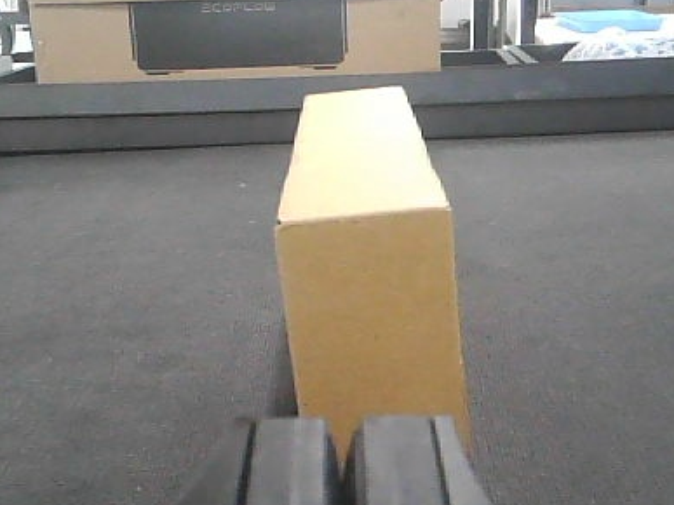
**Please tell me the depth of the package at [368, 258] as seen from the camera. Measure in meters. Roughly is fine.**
It's about 0.27 meters away.

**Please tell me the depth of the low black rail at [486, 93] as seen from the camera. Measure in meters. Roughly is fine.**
It's about 0.98 meters away.

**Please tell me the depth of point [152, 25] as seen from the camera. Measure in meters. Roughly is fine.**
It's about 0.97 meters away.

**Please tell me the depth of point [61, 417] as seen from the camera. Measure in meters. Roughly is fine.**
It's about 0.45 meters away.

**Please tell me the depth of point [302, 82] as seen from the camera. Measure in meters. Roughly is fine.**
It's about 0.97 meters away.

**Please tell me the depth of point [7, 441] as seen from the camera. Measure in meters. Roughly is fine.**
It's about 0.43 meters away.

